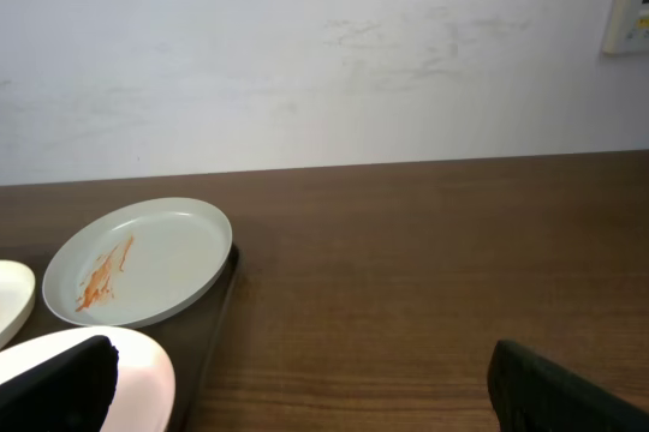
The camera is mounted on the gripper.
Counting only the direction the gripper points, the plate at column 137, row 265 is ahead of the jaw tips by 27.7 cm.
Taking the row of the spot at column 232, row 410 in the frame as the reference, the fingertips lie above it.
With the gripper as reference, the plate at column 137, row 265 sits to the left.
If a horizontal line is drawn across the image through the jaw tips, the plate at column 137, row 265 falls above it.
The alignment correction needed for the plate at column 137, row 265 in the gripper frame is 17.3 cm to the left and 14.8 cm down.
